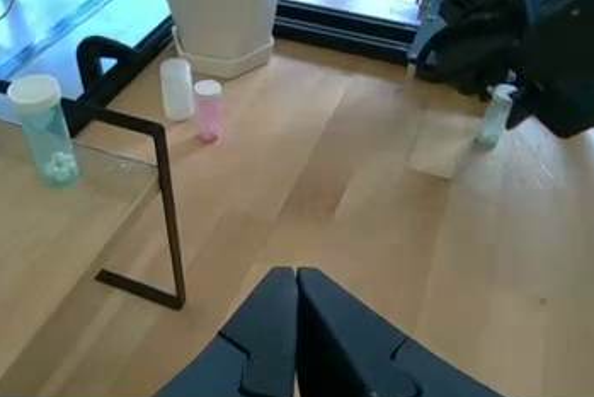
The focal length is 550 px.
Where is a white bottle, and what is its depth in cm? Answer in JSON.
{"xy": [177, 92], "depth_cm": 59.3}
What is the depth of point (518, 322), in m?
0.435
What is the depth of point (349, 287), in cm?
45.9
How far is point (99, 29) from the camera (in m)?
2.490
